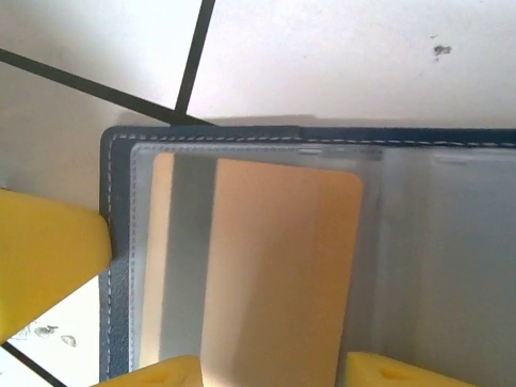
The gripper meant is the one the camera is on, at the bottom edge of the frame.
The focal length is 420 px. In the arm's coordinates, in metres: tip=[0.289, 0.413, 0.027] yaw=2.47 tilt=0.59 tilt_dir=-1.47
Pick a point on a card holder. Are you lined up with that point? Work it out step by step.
Card holder: pixel (478, 270)
Where the gripper would land: (282, 368)
Error right in the image ≈ 0.040 m
Error up in the image ≈ 0.023 m
Image right, in the arm's axes = (cos(yaw), sin(yaw)) = (cos(2.47), sin(2.47)) = (-0.783, 0.622)
Image up, in the arm's axes = (-sin(yaw), cos(yaw)) = (-0.622, -0.783)
Move = error right × image right + error up × image up = 0.040 × (-0.783, 0.622) + 0.023 × (-0.622, -0.783) = (-0.046, 0.007) m
Target = tip + move = (0.289, 0.413) + (-0.046, 0.007) = (0.243, 0.420) m
Distance to move = √((-0.046)² + 0.007²) = 0.047 m
Lined up (within 0.02 m)? 0.047 ≥ 0.02, so no
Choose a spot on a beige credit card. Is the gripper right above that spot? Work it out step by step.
Beige credit card: pixel (280, 292)
Where the gripper would land: (282, 368)
Error right in the image ≈ 0.000 m
Error up in the image ≈ 0.018 m
Image right, in the arm's axes = (cos(yaw), sin(yaw)) = (cos(2.47), sin(2.47)) = (-0.783, 0.622)
Image up, in the arm's axes = (-sin(yaw), cos(yaw)) = (-0.622, -0.783)
Move = error right × image right + error up × image up = 0.000 × (-0.783, 0.622) + 0.018 × (-0.622, -0.783) = (-0.011, -0.014) m
Target = tip + move = (0.289, 0.413) + (-0.011, -0.014) = (0.278, 0.399) m
Distance to move = √((-0.011)² + (-0.014)²) = 0.018 m
Lined up (within 0.02 m)? 0.018 < 0.02, so yes
